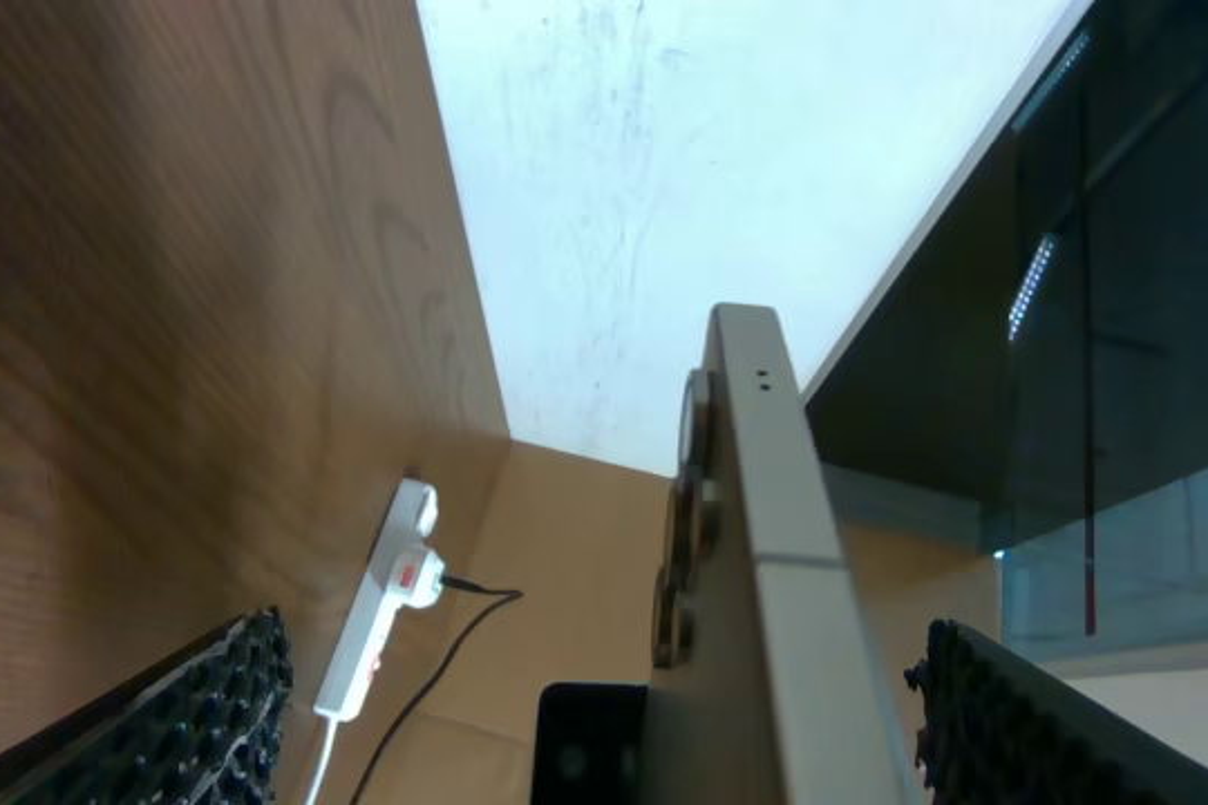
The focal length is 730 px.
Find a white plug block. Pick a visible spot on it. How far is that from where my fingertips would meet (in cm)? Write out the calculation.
Where the fingertips would meet: pixel (615, 661), depth ≈ 9.5 cm
White plug block: pixel (401, 582), depth ≈ 62.1 cm
Forward = object depth - fingertip depth = 62.1 - 9.5 = 52.6 cm
Right of the fingertips ≈ -18.9 cm
Down from the fingertips ≈ 11.9 cm
Total distance = √(forward² + right² + down²) = √(52.6² + (-18.9)² + 11.9²) = 57.1 cm
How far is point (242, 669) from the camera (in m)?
0.081
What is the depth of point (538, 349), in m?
0.869
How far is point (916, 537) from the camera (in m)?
1.084
